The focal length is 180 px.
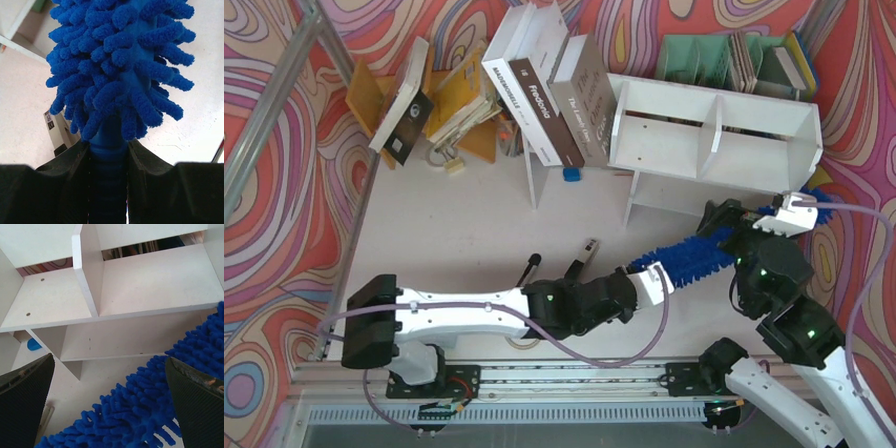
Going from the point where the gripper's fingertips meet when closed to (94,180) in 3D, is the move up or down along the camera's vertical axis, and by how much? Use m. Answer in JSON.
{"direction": "down", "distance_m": 0.024}

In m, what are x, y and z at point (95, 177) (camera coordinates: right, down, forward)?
(-0.010, 0.040, 0.110)

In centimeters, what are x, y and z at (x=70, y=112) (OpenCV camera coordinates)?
(-2.6, 0.0, 11.6)

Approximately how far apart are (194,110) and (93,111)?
229 mm

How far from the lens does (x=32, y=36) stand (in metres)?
0.422

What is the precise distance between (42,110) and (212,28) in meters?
0.349

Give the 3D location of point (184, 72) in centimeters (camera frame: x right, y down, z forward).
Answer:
(11.6, -6.3, 29.5)

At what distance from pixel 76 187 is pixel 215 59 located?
29.2 centimetres

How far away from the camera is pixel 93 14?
0.094 m

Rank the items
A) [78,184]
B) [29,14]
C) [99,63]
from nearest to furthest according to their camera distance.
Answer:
1. [78,184]
2. [99,63]
3. [29,14]

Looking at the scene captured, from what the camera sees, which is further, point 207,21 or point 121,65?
point 207,21

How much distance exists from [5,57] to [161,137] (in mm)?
417

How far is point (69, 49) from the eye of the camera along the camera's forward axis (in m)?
0.105

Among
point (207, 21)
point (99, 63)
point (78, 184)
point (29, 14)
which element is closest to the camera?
point (78, 184)

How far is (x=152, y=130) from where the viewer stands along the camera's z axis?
0.304 metres

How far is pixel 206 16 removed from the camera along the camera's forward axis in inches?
11.43

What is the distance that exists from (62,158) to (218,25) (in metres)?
0.313

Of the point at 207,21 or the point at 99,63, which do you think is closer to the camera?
the point at 99,63

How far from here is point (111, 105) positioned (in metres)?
0.096

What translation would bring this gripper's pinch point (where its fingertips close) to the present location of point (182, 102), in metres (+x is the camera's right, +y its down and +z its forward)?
(0.115, -0.033, 0.142)

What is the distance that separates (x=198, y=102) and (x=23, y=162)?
36.6cm

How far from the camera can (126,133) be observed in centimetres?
9.4

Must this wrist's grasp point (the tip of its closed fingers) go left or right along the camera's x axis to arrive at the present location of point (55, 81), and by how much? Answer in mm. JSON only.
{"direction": "left", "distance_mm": 31}

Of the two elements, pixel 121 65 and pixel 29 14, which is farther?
pixel 29 14

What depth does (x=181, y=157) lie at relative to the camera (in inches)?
11.19

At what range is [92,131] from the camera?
3.99 inches

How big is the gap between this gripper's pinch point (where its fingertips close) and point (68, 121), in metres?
0.222
